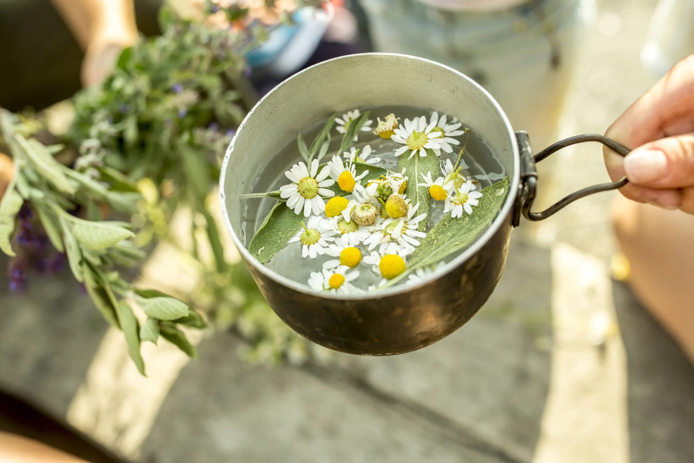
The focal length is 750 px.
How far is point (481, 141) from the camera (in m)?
0.344
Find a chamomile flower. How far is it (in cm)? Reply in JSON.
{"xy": [398, 232], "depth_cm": 32.6}
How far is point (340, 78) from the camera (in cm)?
35.3
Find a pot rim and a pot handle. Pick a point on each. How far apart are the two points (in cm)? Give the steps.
Pot rim: at (396, 287), depth ≈ 28.2 cm
Pot handle: at (532, 175), depth ≈ 29.4 cm
Offset in the image plane ≈ 6.9 cm
Depth offset = 29.4 − 28.2 = 1.2 cm
Straight-line distance = √(offset in the image plane² + depth offset²) = √(6.9² + 1.2²) = 7.0 cm
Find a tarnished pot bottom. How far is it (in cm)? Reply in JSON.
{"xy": [394, 310], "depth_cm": 28.8}
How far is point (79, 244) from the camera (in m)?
0.404
